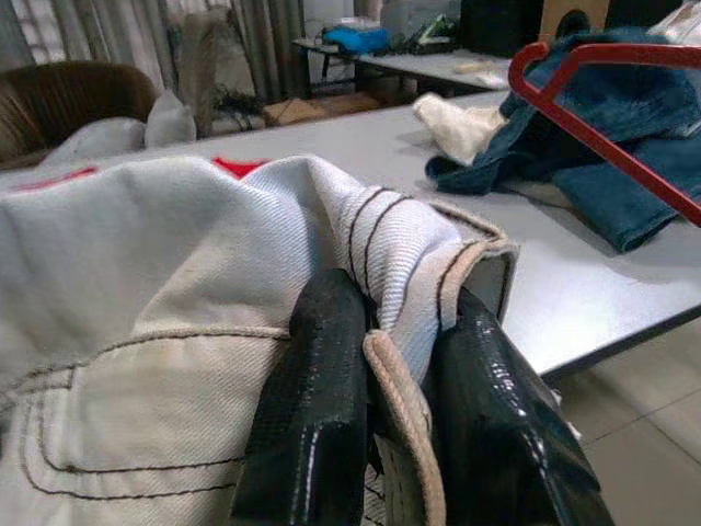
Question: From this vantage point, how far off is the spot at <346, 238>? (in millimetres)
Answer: 91 mm

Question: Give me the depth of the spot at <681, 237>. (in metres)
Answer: 0.405 m

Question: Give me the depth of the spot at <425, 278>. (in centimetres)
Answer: 7.4 cm

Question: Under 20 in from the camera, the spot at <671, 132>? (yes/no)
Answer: yes

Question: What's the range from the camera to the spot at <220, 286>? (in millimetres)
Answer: 102 mm

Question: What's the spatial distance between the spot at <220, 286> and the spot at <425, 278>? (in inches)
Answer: 2.0 in

